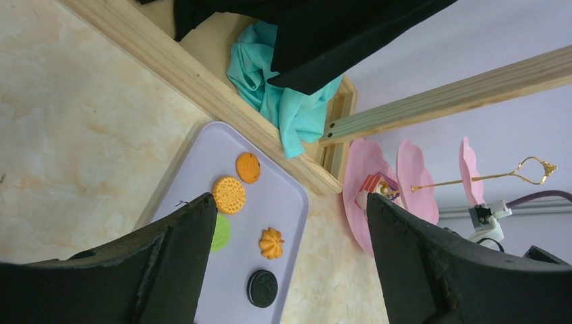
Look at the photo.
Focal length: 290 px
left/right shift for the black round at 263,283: Left by 36 millimeters.
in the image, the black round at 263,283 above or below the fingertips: Below.
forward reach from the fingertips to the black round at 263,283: 43 millimeters.
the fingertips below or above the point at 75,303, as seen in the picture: Above.
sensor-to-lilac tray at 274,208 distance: 437 millimeters.
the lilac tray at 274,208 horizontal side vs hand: Left.
